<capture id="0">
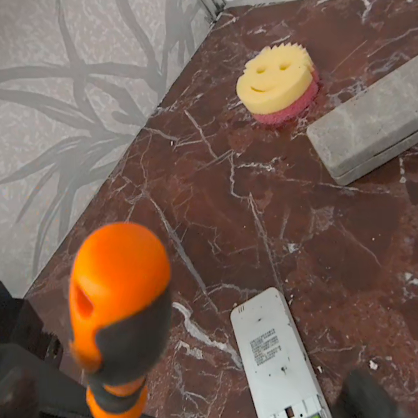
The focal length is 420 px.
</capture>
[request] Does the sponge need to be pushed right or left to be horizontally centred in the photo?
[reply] left
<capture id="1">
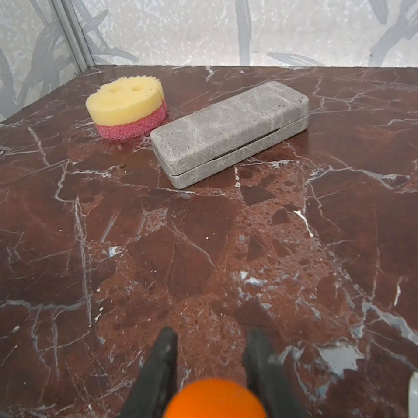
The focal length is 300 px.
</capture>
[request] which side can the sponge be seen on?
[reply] left
